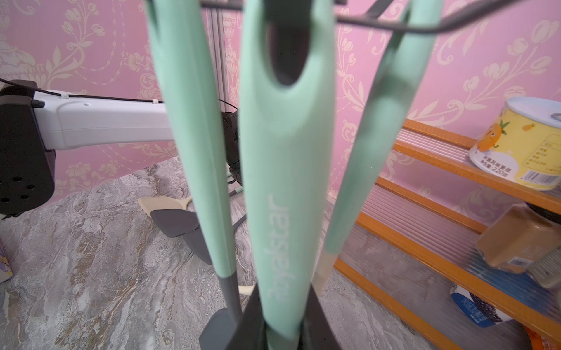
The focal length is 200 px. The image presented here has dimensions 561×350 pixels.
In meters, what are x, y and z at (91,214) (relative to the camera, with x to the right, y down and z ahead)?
(-0.463, 0.097, 0.478)

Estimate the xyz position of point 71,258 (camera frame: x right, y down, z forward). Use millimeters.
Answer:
(-422, 163, 395)

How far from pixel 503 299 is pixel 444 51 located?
0.347 metres

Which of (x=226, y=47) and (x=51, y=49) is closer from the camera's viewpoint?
(x=51, y=49)

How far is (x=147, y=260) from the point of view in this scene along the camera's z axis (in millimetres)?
403

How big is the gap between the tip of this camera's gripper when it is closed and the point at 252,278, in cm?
34.1

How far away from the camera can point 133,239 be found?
1.433 ft

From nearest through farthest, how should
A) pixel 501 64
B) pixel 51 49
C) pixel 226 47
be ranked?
pixel 501 64 < pixel 51 49 < pixel 226 47

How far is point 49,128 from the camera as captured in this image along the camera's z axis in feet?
0.740

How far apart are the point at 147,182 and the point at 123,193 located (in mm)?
63

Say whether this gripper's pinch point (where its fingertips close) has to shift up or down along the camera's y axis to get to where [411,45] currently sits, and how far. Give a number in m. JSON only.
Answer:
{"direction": "up", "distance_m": 0.081}

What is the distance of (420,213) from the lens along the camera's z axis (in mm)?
353

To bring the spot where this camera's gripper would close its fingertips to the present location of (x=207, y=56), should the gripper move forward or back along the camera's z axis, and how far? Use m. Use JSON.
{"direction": "back", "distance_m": 0.048}

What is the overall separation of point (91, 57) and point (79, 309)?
525 millimetres

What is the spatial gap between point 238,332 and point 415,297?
0.471 metres

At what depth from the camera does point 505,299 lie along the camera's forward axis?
0.242 m

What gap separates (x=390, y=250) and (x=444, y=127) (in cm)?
27.4

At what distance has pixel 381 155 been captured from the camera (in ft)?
0.219

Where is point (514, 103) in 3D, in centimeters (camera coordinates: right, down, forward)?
(23.7, -6.5, 19.9)

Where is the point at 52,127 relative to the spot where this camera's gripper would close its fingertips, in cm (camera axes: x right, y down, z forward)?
(-26.6, -9.8, 13.2)

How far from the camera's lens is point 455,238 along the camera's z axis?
31.8cm

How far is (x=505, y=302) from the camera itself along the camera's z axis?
0.240m

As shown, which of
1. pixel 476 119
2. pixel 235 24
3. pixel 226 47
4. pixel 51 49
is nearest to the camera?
pixel 476 119

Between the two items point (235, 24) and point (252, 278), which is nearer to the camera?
point (252, 278)

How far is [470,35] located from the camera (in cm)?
30.4

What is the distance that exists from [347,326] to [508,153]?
0.328 m

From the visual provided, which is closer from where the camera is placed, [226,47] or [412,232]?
[412,232]
